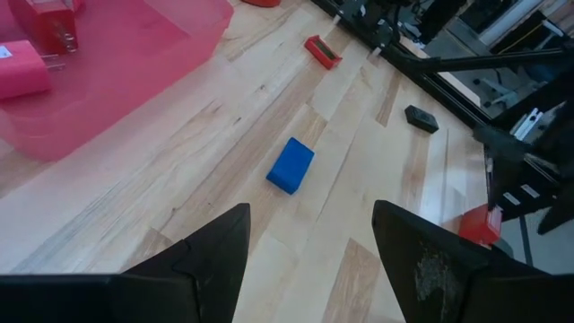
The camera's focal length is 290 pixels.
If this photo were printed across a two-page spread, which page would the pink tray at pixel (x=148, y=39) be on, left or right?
left
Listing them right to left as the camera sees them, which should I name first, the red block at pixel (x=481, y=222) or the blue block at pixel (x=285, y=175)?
the red block
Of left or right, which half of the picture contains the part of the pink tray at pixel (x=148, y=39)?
left
